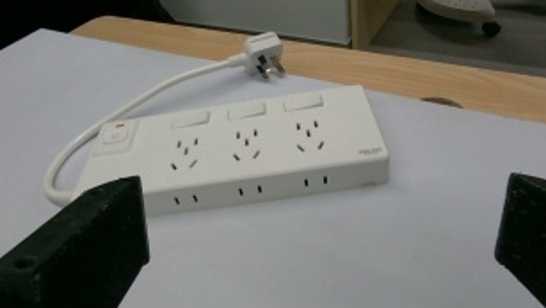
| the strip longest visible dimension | 8.2 inches. |
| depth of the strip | 10.2 inches. |
